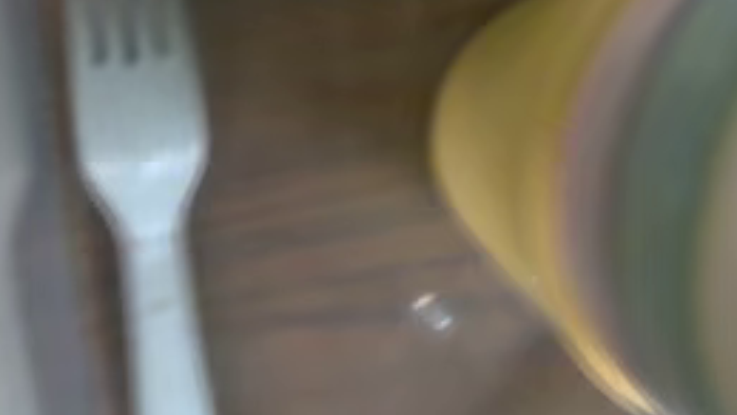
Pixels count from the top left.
* **the spot at <559, 336> range from camera (inches):** 9
* **straight-line distance the spot at <727, 322> to the spot at <499, 112> (inches):** 3
* **measured depth of the spot at <499, 112> (inches):** 6
